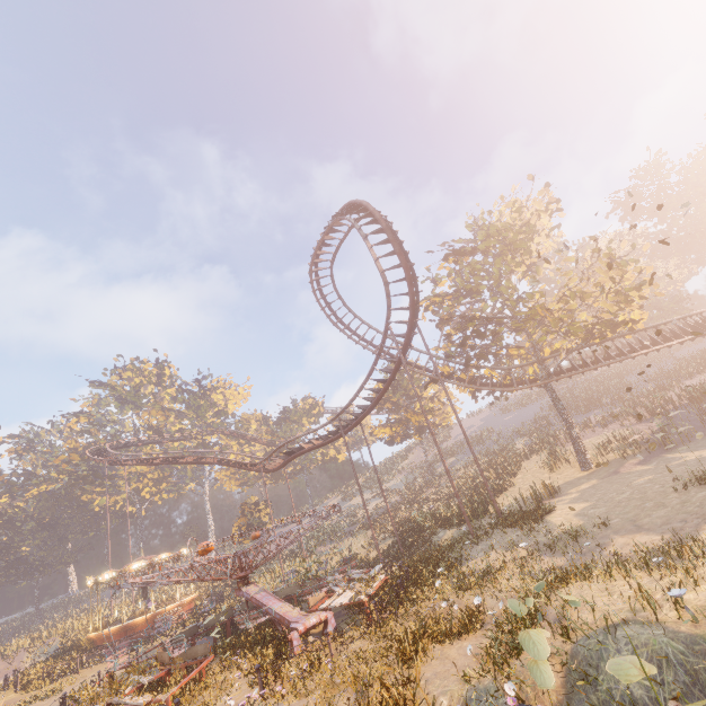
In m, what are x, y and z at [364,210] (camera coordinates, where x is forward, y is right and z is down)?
(23.09, 0.75, -9.10)

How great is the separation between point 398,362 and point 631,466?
1518 cm

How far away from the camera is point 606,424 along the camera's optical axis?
32.2 metres

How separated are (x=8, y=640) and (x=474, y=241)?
254 feet

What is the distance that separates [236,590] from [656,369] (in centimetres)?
5693

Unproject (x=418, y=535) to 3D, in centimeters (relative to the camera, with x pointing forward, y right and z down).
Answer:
(2386, 435, 1206)

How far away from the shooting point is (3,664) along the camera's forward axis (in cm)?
3437

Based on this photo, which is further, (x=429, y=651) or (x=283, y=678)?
(x=283, y=678)

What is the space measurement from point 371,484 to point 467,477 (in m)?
31.7

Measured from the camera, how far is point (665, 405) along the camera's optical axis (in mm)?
27655

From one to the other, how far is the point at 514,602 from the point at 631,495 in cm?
1322

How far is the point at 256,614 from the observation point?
1150 cm

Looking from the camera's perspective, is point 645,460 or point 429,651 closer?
point 429,651

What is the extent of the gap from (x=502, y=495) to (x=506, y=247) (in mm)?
19103

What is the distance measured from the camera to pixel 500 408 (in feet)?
231

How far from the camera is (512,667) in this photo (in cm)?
631

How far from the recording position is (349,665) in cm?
905

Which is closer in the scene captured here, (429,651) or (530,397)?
(429,651)

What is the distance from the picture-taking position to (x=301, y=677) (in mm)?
9093

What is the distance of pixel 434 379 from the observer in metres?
31.2

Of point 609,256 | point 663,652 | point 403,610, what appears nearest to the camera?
point 663,652

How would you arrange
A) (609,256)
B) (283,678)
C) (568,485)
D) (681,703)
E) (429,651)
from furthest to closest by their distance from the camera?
(568,485), (609,256), (283,678), (429,651), (681,703)

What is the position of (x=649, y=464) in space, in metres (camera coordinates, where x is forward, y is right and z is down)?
(20.70, 16.88, 6.36)
